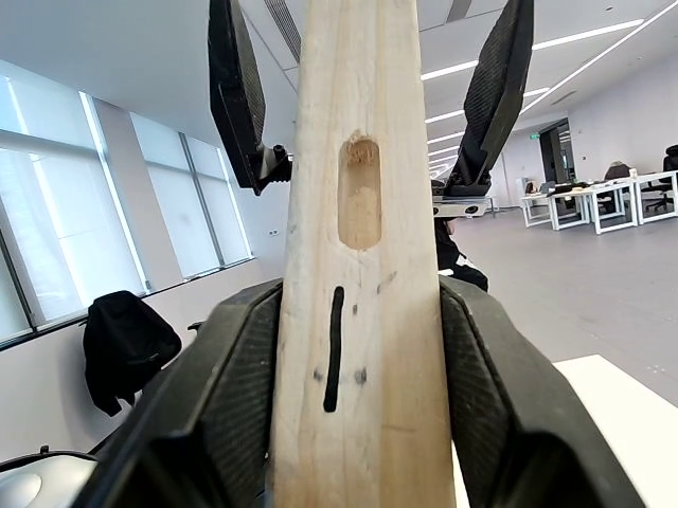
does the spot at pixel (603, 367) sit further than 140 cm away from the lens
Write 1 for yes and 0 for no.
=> 0
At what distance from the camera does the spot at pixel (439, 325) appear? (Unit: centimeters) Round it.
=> Approximately 8 cm.
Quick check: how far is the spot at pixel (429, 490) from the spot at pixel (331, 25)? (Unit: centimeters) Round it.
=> Approximately 14 cm.
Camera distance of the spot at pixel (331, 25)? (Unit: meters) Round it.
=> Approximately 0.11 m.
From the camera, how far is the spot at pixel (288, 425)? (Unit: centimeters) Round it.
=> Approximately 7 cm.
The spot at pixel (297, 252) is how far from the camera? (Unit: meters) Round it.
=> Approximately 0.09 m.
